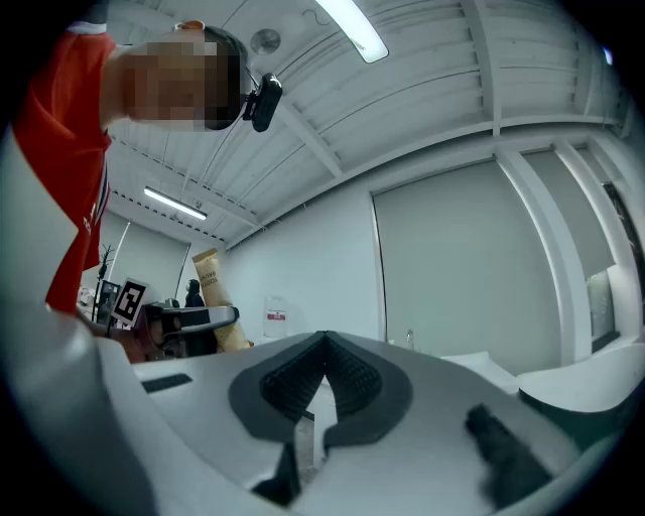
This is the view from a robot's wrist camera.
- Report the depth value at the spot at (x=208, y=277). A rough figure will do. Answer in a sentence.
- That's 0.2 m.
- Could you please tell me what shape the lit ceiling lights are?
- They are long, narrow rectangles.
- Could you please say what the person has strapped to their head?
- A black device is strapped to the person's head.
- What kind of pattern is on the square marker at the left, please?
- A black-and-white blocky pattern
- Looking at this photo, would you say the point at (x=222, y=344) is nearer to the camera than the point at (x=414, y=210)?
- Yes
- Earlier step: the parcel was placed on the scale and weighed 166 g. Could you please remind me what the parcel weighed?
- It weighed 166 g.
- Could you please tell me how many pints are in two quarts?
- There are four pints in two quarts.
